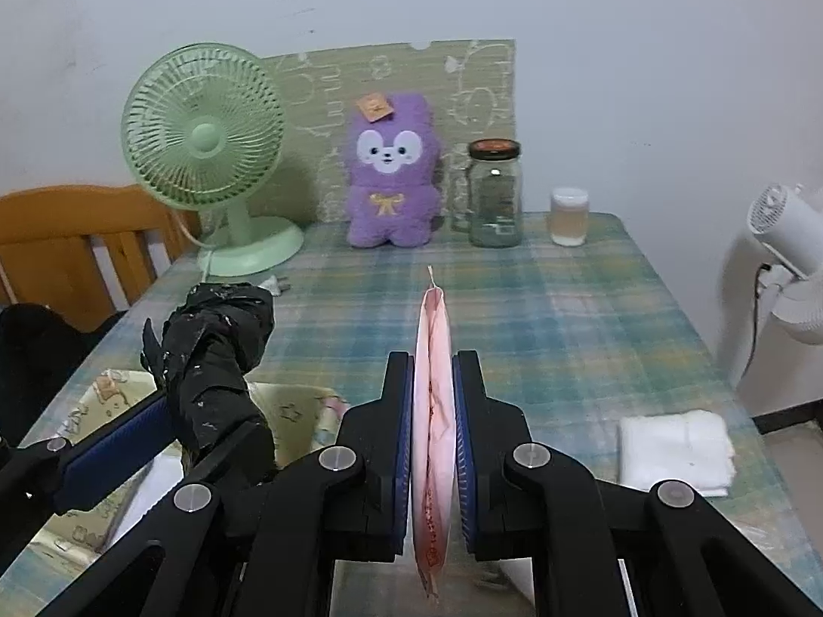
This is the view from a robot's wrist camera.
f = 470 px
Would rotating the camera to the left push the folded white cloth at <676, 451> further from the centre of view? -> yes
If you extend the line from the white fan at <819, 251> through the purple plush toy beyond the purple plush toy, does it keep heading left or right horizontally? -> left
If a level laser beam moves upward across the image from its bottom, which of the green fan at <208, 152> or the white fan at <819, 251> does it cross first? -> the white fan
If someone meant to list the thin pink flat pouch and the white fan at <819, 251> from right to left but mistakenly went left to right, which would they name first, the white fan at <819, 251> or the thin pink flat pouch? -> the thin pink flat pouch
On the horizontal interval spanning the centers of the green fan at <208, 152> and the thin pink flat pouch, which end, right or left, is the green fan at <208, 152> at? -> left
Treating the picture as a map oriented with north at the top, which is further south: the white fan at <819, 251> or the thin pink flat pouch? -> the thin pink flat pouch
